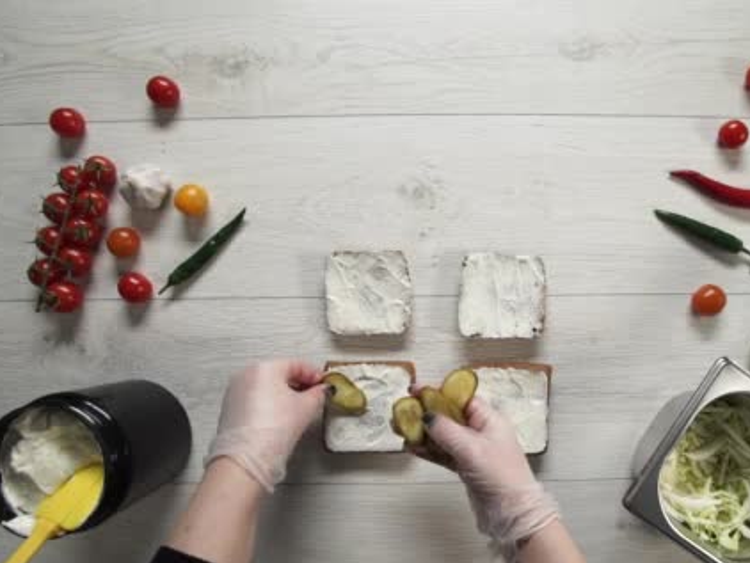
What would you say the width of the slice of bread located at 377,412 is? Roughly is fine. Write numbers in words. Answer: Ten centimetres.
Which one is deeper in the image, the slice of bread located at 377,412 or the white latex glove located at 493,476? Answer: The slice of bread.
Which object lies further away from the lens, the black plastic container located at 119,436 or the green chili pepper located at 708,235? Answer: The green chili pepper.
